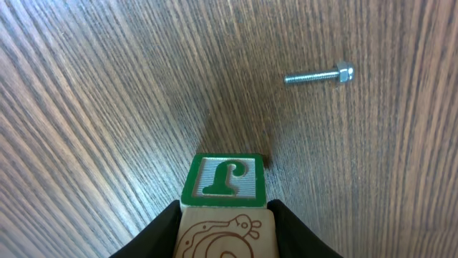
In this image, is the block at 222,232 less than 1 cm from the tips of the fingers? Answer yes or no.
No
